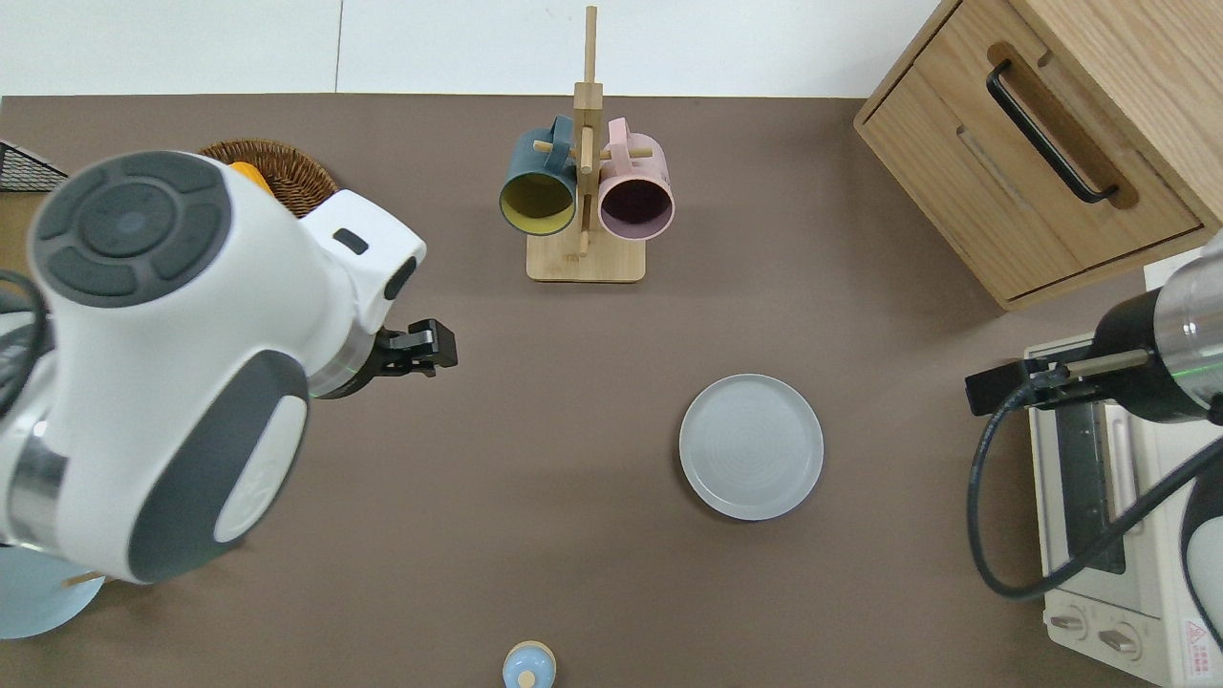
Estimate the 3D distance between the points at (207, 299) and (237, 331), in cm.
2.5
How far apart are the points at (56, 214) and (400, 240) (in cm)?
18.2
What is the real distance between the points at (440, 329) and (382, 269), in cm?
11.9
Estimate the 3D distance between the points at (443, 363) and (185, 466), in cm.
27.3
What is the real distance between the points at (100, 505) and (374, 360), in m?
0.202
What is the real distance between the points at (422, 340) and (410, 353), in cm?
4.1
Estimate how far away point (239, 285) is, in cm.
25.9
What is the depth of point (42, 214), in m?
0.238
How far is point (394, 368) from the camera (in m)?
0.505
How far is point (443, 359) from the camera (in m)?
0.517
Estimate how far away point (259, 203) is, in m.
0.271
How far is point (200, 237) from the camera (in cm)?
24.3
